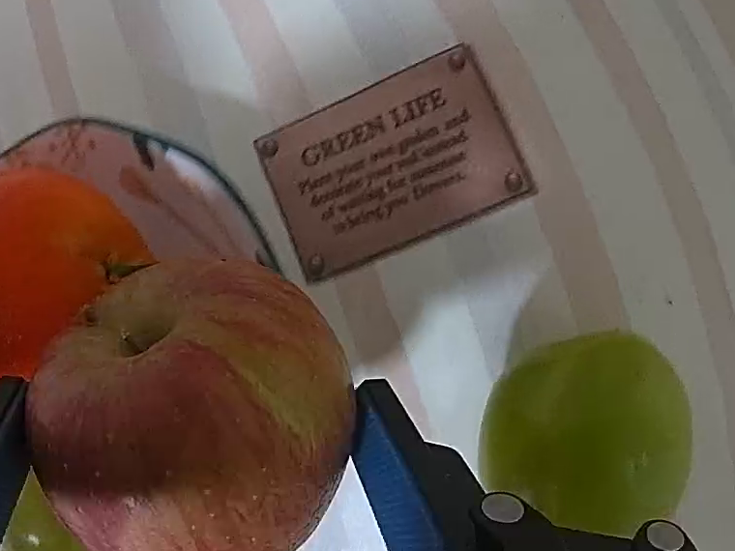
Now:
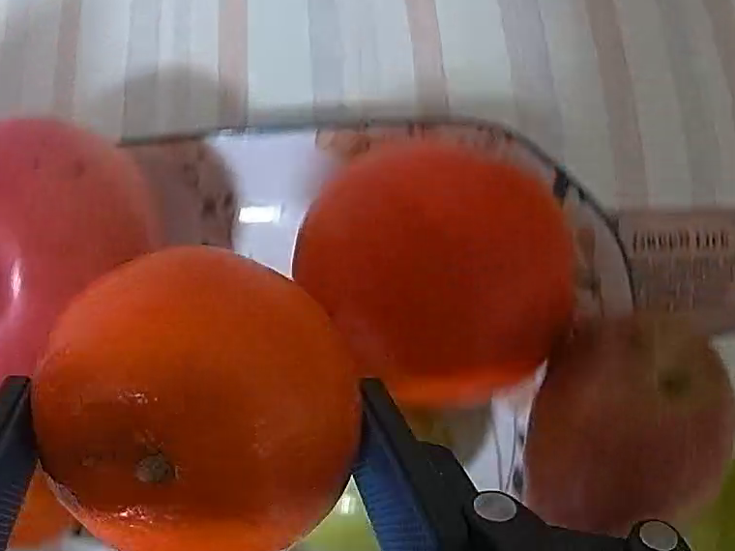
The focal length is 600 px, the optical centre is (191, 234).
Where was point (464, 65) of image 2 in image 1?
[83, 60]
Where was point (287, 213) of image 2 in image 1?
out of view
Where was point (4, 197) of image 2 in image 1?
out of view
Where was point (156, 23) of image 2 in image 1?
out of view
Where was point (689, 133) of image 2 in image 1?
out of view
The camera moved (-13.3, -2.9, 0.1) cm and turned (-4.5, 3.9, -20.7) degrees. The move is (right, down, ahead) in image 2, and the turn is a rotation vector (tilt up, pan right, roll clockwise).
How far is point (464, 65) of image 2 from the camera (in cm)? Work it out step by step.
Same point in image 1: (83, 60)
Lens distortion: too large to triangulate
Depth by eye ≈ 21.0 cm
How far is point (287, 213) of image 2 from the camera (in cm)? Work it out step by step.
Same point in image 1: out of view, so can't triangulate
Depth by eye ≈ 22.0 cm
